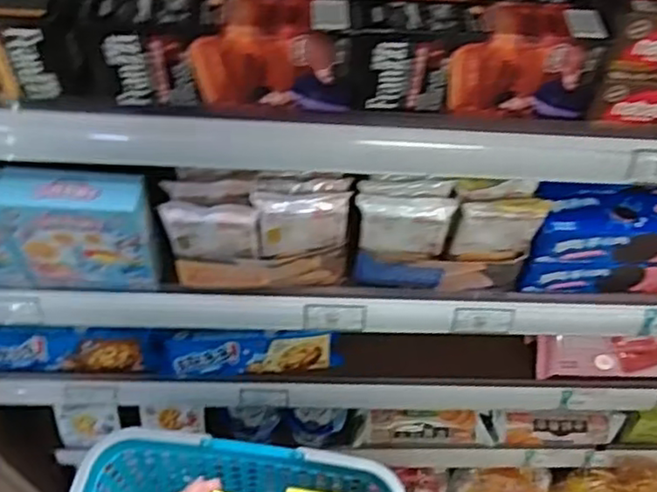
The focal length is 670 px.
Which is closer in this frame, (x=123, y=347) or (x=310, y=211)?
(x=310, y=211)

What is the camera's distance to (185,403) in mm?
1020

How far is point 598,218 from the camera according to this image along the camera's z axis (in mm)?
635

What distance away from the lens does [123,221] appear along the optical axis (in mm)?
593

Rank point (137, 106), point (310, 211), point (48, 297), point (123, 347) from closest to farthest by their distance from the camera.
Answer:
1. point (137, 106)
2. point (310, 211)
3. point (48, 297)
4. point (123, 347)

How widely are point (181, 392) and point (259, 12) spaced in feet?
2.197

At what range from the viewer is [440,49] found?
51.4cm

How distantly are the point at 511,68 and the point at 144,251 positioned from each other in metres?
0.361

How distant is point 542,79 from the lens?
21.24 inches

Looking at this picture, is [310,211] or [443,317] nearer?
[310,211]

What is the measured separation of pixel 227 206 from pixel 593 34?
0.336 metres

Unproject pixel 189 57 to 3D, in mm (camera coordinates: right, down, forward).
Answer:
(-104, -142, 508)

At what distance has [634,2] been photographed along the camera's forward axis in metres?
0.498

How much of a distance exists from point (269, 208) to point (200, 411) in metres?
0.528

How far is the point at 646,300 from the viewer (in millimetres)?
714

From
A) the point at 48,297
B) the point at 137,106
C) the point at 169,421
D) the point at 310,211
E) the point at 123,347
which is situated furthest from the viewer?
the point at 169,421

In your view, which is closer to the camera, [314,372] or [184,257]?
[184,257]

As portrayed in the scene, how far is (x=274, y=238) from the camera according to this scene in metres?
0.624

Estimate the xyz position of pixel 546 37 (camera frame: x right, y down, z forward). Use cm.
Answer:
(16.8, -16.1, 51.1)

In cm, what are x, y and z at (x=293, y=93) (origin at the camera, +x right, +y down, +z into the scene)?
(-2.8, -12.4, 54.4)

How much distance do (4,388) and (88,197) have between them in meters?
0.408

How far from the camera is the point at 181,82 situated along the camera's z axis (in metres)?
0.528

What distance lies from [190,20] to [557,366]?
2.112 ft
